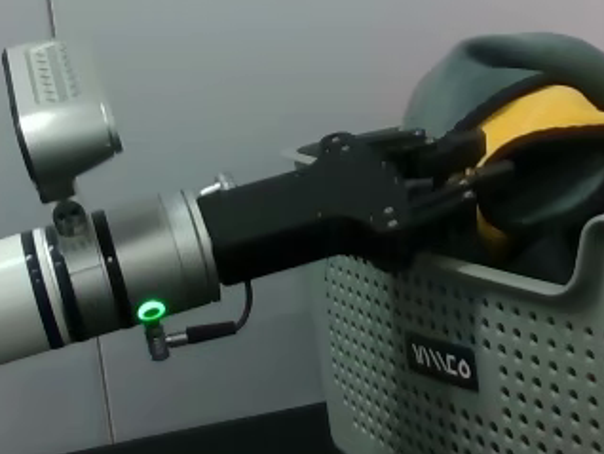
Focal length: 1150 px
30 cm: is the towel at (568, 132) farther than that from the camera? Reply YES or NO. YES
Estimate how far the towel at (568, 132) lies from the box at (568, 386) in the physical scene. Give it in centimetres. 11.0 cm
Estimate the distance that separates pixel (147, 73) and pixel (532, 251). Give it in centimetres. 30.0 cm
